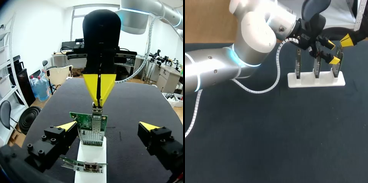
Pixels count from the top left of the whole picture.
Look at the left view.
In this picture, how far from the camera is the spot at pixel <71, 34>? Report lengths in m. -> 2.571
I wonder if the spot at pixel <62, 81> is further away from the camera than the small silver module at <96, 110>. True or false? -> True
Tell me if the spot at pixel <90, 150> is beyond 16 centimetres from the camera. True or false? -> True
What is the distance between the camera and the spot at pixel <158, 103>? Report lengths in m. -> 0.347
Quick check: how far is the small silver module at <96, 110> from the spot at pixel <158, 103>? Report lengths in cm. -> 42.4
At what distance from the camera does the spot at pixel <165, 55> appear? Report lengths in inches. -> 74.3
